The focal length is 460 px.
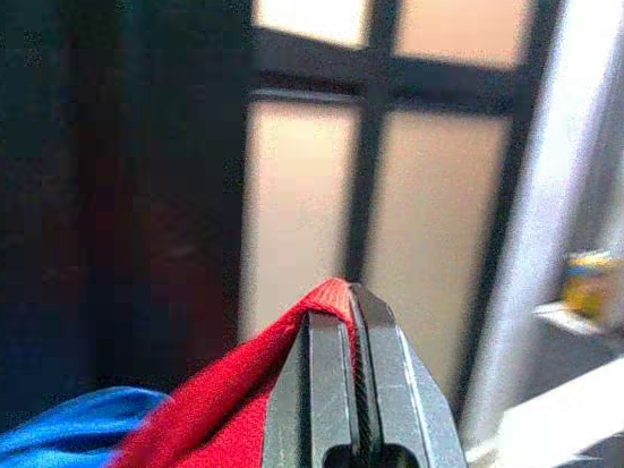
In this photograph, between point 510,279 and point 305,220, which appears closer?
point 305,220

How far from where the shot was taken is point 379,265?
0.84 meters

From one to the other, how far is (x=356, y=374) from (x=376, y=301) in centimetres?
2.0

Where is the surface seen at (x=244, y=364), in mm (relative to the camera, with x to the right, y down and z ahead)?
(-15, 29, 102)

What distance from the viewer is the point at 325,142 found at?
71.2cm

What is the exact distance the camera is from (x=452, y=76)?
2.689 feet

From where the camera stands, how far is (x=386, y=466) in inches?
2.59

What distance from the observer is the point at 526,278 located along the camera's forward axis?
1049mm

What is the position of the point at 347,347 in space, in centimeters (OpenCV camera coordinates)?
(0.6, 2.1, 8.3)

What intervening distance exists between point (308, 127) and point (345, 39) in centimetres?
14.1

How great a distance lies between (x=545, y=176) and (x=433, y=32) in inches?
16.89

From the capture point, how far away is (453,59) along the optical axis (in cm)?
81.2

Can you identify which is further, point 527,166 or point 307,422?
point 527,166

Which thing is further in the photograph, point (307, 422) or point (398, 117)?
point (398, 117)

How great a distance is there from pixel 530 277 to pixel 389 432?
110.8 centimetres

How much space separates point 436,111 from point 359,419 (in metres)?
0.82

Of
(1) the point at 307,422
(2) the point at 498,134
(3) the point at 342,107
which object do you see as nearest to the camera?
(1) the point at 307,422

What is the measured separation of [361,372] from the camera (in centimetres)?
7.9

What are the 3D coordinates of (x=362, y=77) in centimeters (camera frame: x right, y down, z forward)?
(7.9, -24.3, 71.9)

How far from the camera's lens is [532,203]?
997mm

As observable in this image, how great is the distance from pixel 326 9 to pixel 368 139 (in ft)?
0.68

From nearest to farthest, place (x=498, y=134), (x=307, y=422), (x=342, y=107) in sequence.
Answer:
(x=307, y=422)
(x=342, y=107)
(x=498, y=134)

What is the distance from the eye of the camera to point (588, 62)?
0.98 metres
